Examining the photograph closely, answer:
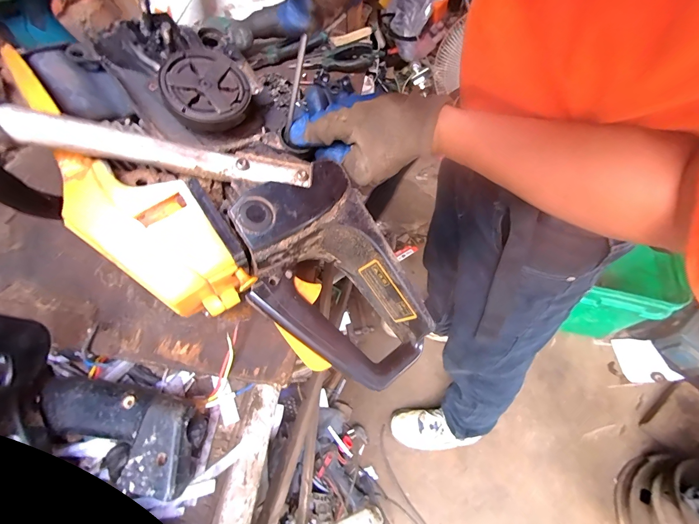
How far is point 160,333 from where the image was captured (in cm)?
34.0

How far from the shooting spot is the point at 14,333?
0.834 ft

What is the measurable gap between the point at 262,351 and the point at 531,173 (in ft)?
0.97

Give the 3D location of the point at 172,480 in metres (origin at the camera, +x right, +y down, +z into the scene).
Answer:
(-0.132, 0.163, 0.246)

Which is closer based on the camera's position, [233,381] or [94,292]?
[233,381]

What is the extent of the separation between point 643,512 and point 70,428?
1334 millimetres

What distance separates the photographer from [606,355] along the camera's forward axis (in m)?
1.18

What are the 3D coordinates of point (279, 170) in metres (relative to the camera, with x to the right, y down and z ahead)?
(-0.058, -0.076, 0.272)

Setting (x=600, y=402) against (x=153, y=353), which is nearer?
(x=153, y=353)

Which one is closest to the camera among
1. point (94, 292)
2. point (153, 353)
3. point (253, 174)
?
point (253, 174)

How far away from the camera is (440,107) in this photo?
0.919ft

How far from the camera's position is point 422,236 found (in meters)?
1.49

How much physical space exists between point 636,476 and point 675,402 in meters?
0.31

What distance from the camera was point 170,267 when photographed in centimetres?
23.9

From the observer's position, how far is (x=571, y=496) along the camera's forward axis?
0.94 m

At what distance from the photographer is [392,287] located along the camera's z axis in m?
0.30

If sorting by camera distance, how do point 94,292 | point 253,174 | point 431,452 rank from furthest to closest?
point 431,452
point 94,292
point 253,174

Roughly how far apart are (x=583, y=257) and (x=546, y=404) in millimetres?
922

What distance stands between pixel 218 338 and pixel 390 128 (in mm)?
262

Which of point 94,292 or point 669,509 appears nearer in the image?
point 94,292

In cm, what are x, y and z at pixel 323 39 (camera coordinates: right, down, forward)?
(-4.9, -42.9, 63.4)

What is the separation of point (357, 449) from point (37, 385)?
91.7cm

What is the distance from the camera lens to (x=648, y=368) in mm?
1131
